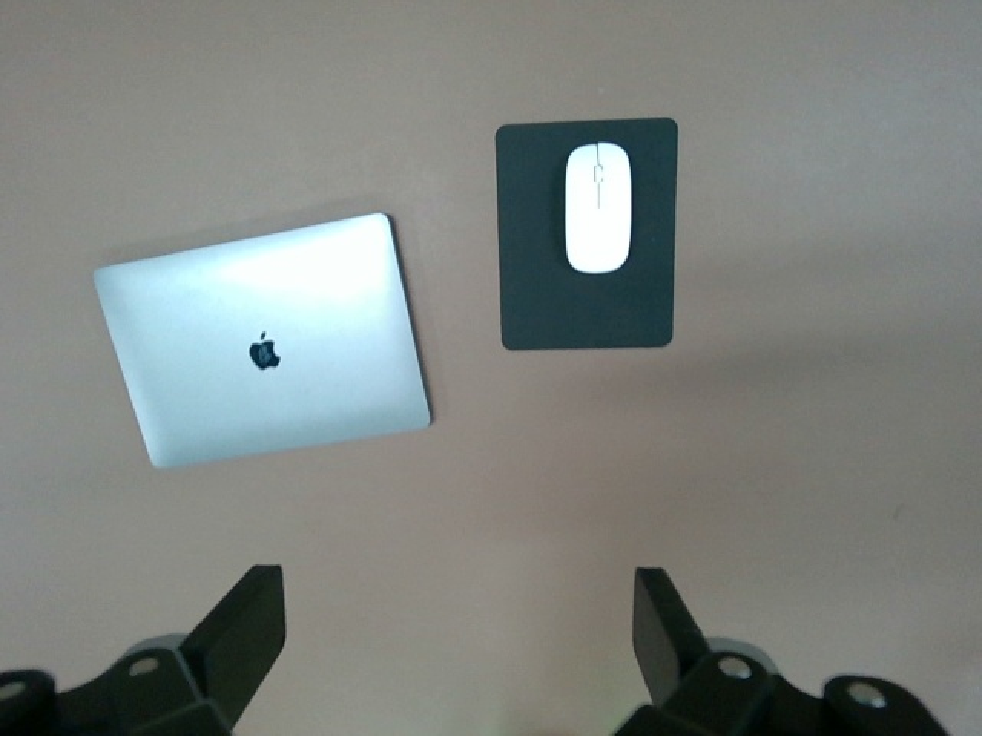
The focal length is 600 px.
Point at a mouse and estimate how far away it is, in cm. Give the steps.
Location: (599, 167)
Endpoints: (598, 143), (598, 273)
Apparent span = 273 − 143 = 130 px
Real span ≈ 11.4 cm
Distance from the camera = focal length × real span ÷ apparent span = 600 × 11.4 ÷ 130 = 52.6 cm
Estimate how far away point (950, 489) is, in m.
0.591
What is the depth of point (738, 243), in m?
0.551
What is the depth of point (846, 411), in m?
0.579
